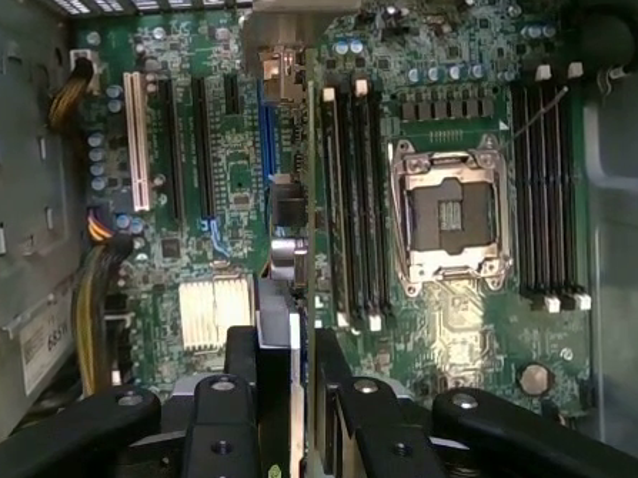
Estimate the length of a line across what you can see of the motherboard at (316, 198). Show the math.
True span ≈ 31.6 cm
Edge pixels: (91, 212), (584, 182)
Span in pixels = √((584 − 91)² + (212 − 182)²) = 494 px
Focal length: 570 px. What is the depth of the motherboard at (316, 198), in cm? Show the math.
Depth = focal length × true span / span in pixels = 570 × 31.6 / 494 = 36.5 cm
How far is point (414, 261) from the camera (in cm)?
36.4
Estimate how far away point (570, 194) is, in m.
0.364
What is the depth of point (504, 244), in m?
0.365
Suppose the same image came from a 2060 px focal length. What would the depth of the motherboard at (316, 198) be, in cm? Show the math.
Depth = focal length × true span / span in pixels = 2060 × 31.6 / 494 = 131.8 cm
